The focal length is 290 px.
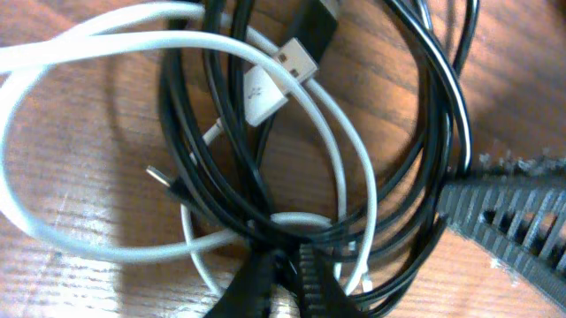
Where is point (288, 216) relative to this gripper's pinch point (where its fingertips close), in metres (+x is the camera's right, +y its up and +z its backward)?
(0.002, 0.013, -0.008)

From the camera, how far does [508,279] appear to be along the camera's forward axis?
0.137 m

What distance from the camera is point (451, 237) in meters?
0.126

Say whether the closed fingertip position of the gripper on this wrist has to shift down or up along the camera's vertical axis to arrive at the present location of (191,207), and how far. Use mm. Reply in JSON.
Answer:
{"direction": "up", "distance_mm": 18}

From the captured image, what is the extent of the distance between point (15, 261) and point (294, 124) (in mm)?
96

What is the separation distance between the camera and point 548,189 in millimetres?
85

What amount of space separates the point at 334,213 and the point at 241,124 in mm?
49

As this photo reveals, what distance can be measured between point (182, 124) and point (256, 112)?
0.93 inches

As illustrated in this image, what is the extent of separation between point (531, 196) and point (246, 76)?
0.097 meters

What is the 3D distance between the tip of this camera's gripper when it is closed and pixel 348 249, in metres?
0.030

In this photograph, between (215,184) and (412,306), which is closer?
(215,184)

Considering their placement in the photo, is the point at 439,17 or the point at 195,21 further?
the point at 439,17

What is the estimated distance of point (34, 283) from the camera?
0.283 feet

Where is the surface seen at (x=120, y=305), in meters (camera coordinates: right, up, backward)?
(-0.054, -0.048, -0.093)

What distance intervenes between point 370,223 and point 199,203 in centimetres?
6.3

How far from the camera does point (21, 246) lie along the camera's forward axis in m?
0.085

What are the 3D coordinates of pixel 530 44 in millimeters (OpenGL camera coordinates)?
(112, 52, -130)

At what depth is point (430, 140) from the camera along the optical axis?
116 millimetres

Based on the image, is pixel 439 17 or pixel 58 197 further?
pixel 439 17

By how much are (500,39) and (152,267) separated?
0.167m

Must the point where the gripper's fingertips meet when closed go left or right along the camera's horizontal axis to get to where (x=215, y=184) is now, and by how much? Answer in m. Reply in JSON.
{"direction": "left", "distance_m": 0.020}

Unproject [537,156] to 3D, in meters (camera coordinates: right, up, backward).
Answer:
(0.120, 0.001, -0.136)

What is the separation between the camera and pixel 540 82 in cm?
13.3

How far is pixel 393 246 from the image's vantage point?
0.115m

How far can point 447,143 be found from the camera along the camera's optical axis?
0.115 meters
